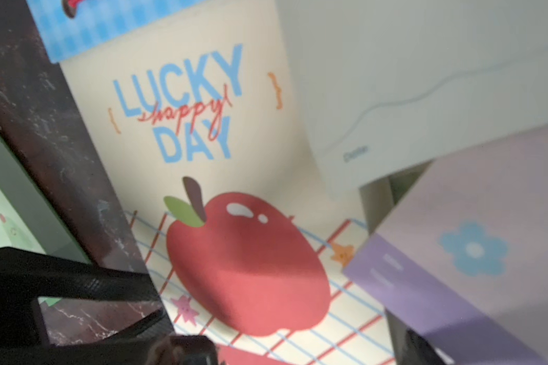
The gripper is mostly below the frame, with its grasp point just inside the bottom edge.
Q: Would the gripper still be short of the thin apple-printed cover page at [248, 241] after advancing 37 mm in the direction it points?
1: No 2: Yes
A: 1
Q: What move in the plane perpendicular to the gripper's axis makes the tool tip face the thin apple-printed cover page head-on? (in millimeters)
A: 11 mm left and 19 mm up.
